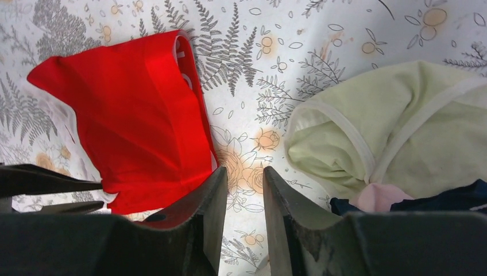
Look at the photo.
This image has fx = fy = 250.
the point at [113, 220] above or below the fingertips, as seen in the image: below
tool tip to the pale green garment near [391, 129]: 10.7 centimeters
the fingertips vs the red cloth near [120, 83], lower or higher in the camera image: lower
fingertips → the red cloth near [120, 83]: 19.2 centimeters
